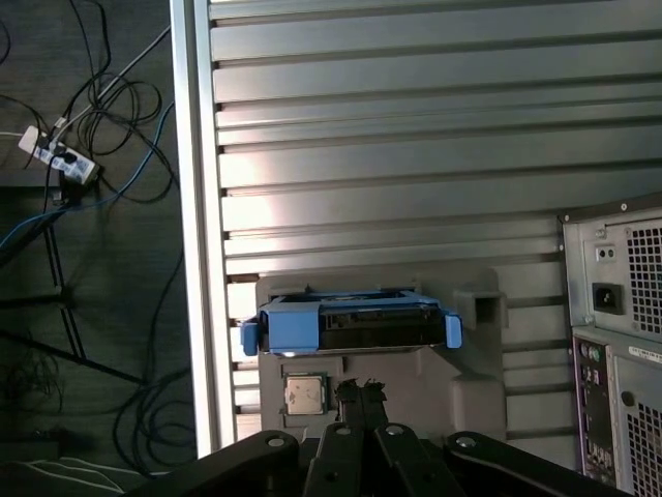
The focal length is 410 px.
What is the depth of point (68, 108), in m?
1.22
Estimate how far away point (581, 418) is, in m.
0.35
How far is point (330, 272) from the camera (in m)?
0.37
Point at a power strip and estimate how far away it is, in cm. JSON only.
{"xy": [60, 158], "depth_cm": 117.1}
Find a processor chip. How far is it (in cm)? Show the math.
Pixel: (307, 393)
Opposite edges: (284, 394), (327, 394)
Size in pixels = 327 - 284 = 43 px
Real size ~ 3.6 cm
Distance from the camera = focal length * real size / size in pixels = 410 * 3.6 / 43 = 34.3 cm
